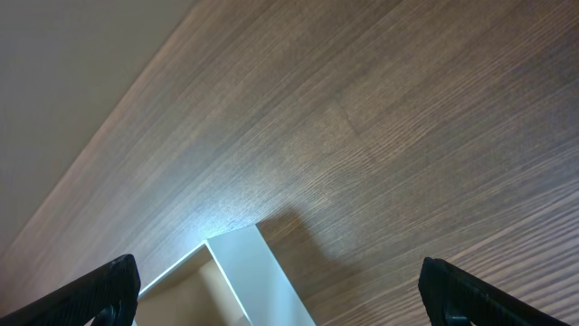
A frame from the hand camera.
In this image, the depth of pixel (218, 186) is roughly 45 centimetres.
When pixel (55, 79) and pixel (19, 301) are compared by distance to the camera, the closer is pixel (55, 79).
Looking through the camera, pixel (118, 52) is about 47 centimetres away.
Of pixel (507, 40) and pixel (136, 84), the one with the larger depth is pixel (136, 84).
